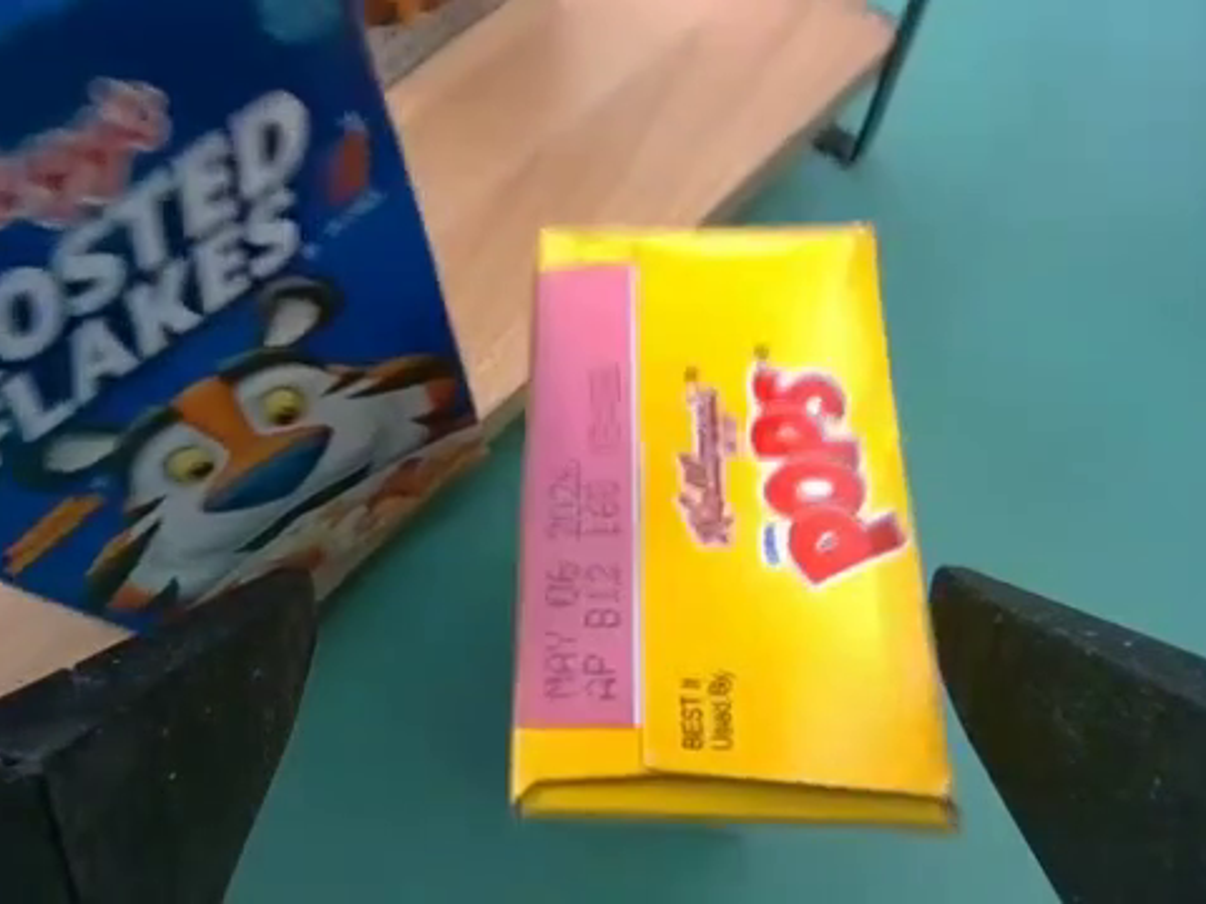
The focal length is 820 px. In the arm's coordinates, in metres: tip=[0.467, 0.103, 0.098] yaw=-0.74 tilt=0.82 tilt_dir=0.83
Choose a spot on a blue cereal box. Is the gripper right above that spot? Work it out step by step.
Blue cereal box: pixel (101, 365)
Going straight down, the gripper lands at: (627, 601)
Gap right in the picture ≈ -0.059 m
Gap up in the picture ≈ 0.016 m
Picture right, in the arm's axes = (cos(yaw), sin(yaw)) = (cos(-0.74), sin(-0.74)) = (0.738, -0.674)
Picture up, in the arm's axes = (-sin(yaw), cos(yaw)) = (0.674, 0.738)
Move = gap right × picture right + gap up × picture up = -0.059 × (0.738, -0.674) + 0.016 × (0.674, 0.738) = (-0.033, 0.052) m
New position = tip + move = (0.467, 0.103) + (-0.033, 0.052) = (0.434, 0.155) m
Length of the move = √((-0.033)² + 0.052²) = 0.062 m
Lined up (within 0.02 m)? 0.062 ≥ 0.02, so no
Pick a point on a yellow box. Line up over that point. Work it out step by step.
Yellow box: pixel (727, 664)
Going straight down, the gripper lands at: (627, 601)
Gap right in the picture ≈ 0.008 m
Gap up in the picture ≈ -0.015 m
Picture right, in the arm's axes = (cos(yaw), sin(yaw)) = (cos(-0.74), sin(-0.74)) = (0.738, -0.674)
Picture up, in the arm's axes = (-sin(yaw), cos(yaw)) = (0.674, 0.738)
Move = gap right × picture right + gap up × picture up = 0.008 × (0.738, -0.674) + (-0.015) × (0.674, 0.738) = (-0.004, -0.016) m
New position = tip + move = (0.467, 0.103) + (-0.004, -0.016) = (0.463, 0.087) m
Length of the move = √((-0.004)² + (-0.016)²) = 0.016 m
Lined up before moving (within 0.02 m)? 0.016 < 0.02, so yes
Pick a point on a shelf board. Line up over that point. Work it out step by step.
Shelf board: pixel (609, 111)
Going straight down, the gripper lands at: (627, 601)
Gap right in the picture ≈ 0.005 m, ignoring height (the point only appears left of the landing spot because of the viewpoint)
Gap up in the picture ≈ 0.148 m
Picture right, in the arm's axes = (cos(yaw), sin(yaw)) = (cos(-0.74), sin(-0.74)) = (0.738, -0.674)
Picture up, in the arm's axes = (-sin(yaw), cos(yaw)) = (0.674, 0.738)
Move = gap right × picture right + gap up × picture up = 0.005 × (0.738, -0.674) + 0.148 × (0.674, 0.738) = (0.103, 0.106) m
New position = tip + move = (0.467, 0.103) + (0.103, 0.106) = (0.570, 0.209) m
Length of the move = √(0.103² + 0.106²) = 0.148 m
Lined up before moving (within 0.02 m)? 0.148 ≥ 0.02, so no
